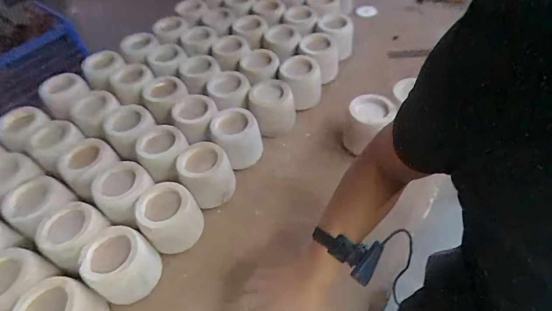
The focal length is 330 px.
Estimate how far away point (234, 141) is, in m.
0.86
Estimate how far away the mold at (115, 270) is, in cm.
70.9
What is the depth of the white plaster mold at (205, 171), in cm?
84.5
